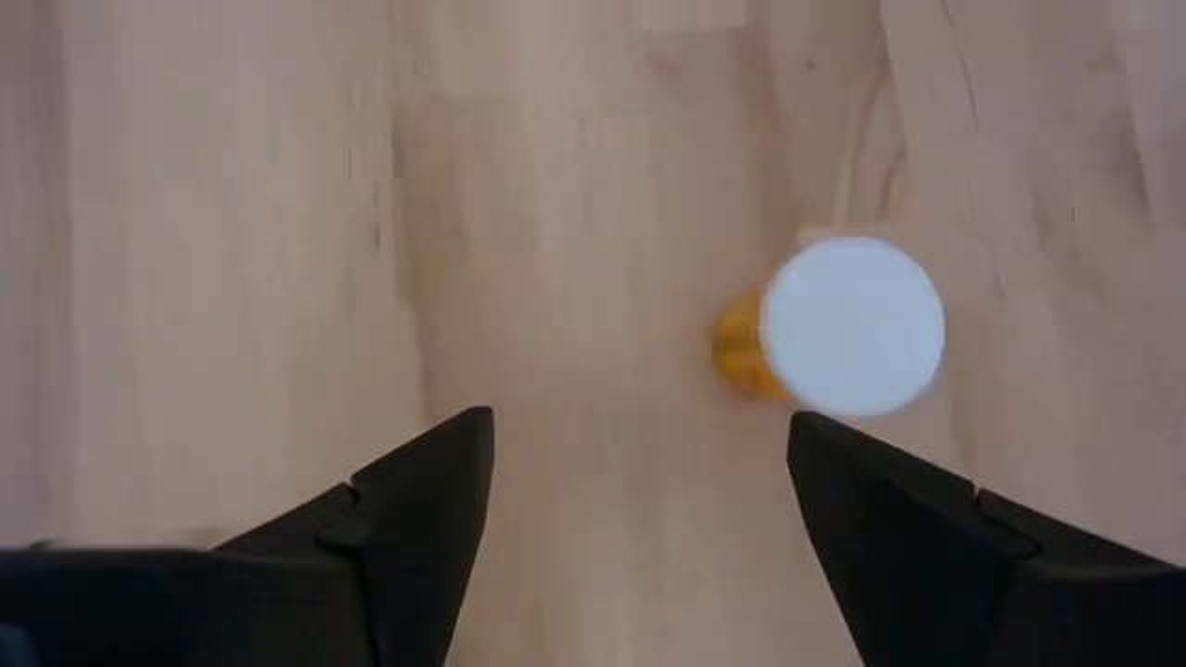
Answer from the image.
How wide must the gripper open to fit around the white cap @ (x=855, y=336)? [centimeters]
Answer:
4.6
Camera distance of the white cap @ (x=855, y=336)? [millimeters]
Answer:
148
